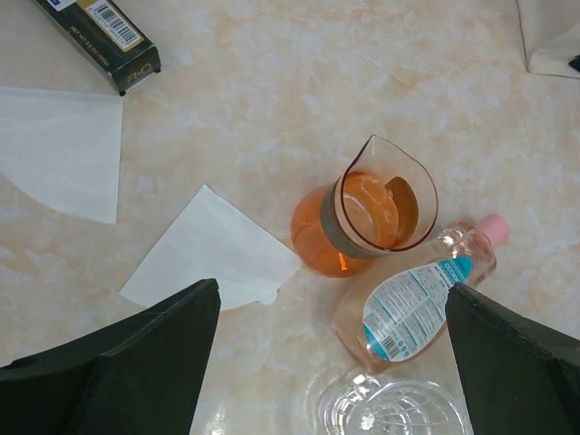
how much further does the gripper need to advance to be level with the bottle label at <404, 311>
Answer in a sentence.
The forward offset of the bottle label at <404, 311> from the gripper's fingertips along the tool axis is 9.1 centimetres.

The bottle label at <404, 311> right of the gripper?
yes

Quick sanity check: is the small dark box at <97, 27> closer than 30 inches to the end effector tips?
yes

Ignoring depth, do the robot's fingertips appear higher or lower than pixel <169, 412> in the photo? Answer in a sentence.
In the photo, the robot's fingertips appear higher than pixel <169, 412>.

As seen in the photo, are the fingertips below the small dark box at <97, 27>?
Yes.

